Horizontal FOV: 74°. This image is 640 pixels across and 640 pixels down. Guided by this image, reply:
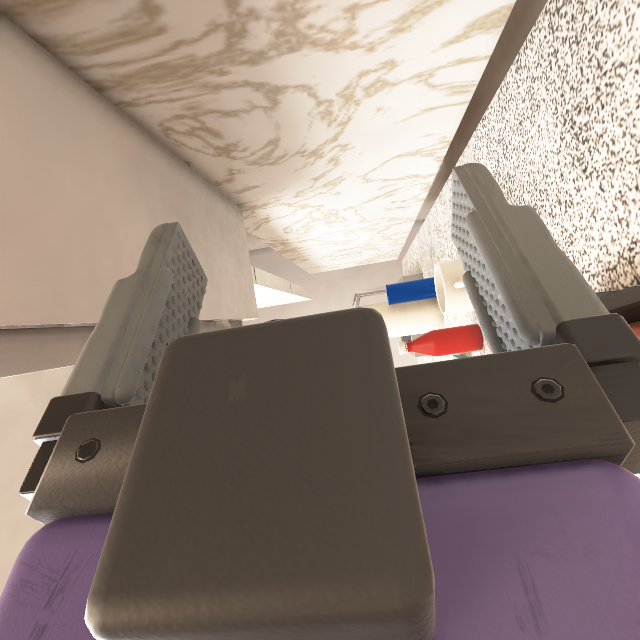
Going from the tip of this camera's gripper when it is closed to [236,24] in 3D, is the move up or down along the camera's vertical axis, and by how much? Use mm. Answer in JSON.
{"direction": "up", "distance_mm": 270}

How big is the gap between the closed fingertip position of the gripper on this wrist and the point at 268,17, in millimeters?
394

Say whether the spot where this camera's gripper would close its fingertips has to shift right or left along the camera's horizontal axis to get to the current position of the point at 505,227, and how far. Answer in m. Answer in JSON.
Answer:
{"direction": "right", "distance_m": 0.049}

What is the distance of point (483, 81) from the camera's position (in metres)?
1.34

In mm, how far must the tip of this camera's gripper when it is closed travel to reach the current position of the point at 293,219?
1137

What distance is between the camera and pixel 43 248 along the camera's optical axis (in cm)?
38.3

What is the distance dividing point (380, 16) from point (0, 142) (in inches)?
15.35

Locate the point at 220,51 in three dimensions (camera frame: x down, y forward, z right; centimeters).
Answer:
(-29.9, 47.3, -11.1)

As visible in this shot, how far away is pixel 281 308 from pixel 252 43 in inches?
117.74

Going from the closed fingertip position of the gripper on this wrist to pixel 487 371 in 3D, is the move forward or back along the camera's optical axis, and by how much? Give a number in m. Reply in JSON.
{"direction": "back", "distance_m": 0.084}

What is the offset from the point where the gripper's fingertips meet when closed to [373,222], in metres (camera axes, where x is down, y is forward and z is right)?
(-0.304, 1.313, 0.186)

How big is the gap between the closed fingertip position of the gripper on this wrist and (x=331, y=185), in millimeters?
890

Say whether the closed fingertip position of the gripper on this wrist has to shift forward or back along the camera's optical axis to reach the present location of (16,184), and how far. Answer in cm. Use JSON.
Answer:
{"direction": "forward", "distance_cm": 20.8}

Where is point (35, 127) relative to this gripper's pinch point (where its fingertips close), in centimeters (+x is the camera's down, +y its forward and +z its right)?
(-14.6, 24.2, -26.5)

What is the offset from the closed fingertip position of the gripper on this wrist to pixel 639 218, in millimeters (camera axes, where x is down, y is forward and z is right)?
(-51, 196, 265)

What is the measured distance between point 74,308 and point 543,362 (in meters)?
0.44

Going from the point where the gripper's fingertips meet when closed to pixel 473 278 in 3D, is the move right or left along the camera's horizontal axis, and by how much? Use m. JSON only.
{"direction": "right", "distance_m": 0.049}

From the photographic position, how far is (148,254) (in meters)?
0.14

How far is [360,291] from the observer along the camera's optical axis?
2.12 meters

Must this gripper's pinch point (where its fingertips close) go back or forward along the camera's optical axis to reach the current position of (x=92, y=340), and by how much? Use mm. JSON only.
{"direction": "back", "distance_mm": 42}
